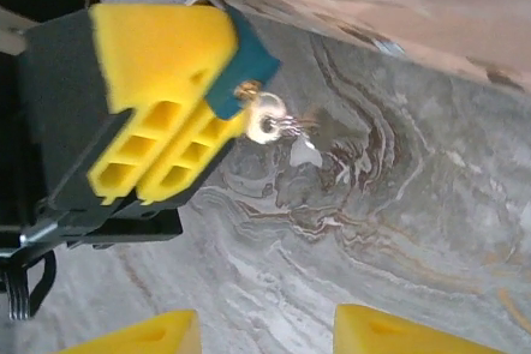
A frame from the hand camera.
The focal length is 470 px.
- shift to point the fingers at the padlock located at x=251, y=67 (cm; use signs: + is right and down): 0, -4
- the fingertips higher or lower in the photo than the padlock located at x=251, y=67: lower
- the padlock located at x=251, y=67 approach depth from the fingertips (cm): 6
